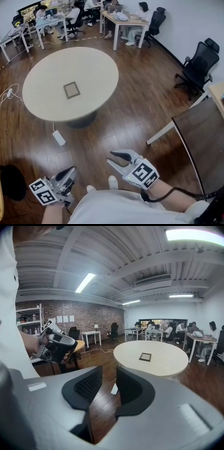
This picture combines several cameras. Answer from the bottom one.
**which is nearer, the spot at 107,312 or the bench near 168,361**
Looks like the bench near 168,361.

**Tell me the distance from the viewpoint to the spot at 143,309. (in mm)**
It's roughly 3870 millimetres from the lens.

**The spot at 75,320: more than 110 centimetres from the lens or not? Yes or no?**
yes

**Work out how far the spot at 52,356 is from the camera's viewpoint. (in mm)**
About 186 millimetres from the camera.

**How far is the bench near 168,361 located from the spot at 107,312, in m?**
Around 3.640 metres.

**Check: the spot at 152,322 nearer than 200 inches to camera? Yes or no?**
yes

